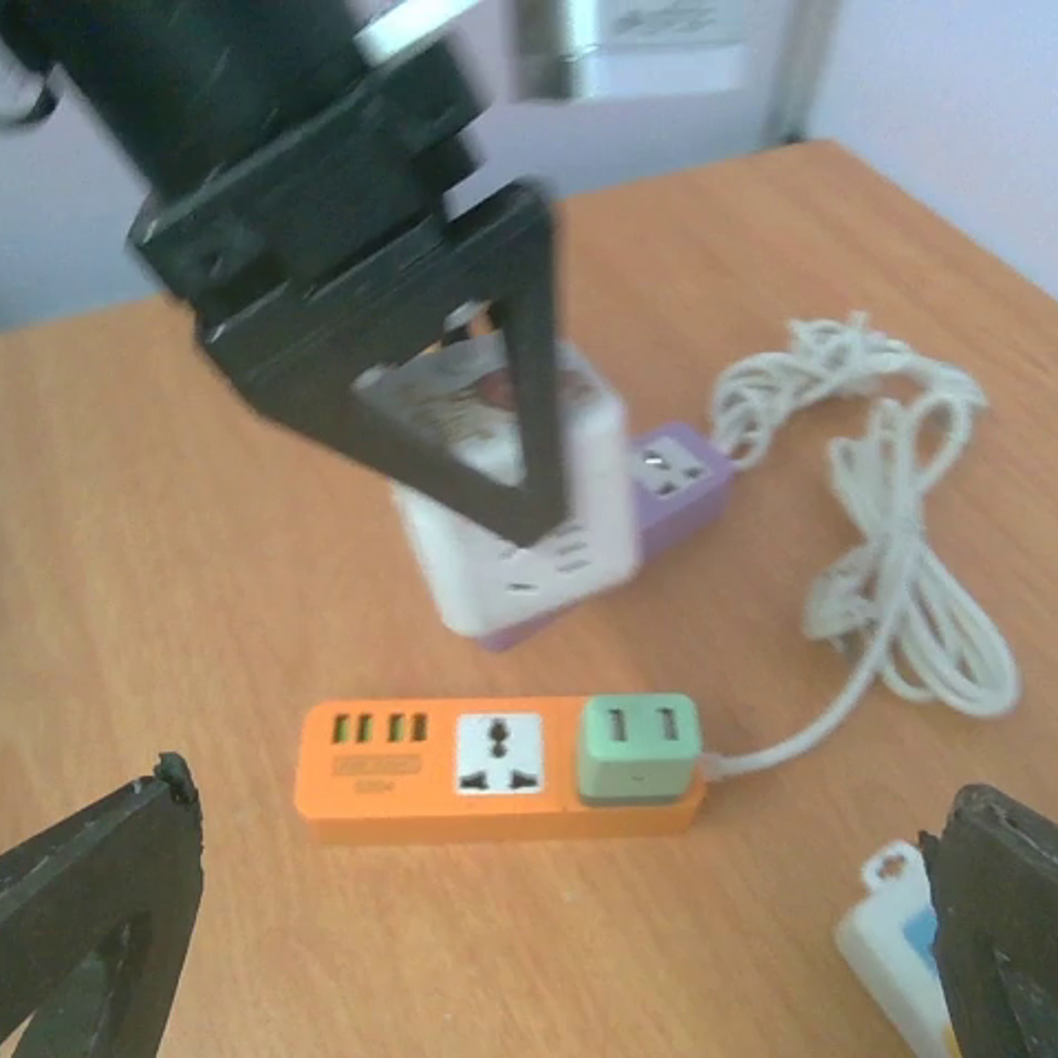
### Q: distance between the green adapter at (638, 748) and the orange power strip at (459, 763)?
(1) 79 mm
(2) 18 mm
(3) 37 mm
1

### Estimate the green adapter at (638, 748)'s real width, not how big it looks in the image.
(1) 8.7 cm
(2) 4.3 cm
2

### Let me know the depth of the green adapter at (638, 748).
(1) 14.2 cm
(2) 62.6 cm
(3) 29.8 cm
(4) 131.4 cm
3

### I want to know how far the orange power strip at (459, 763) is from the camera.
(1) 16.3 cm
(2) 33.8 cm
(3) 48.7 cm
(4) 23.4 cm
2

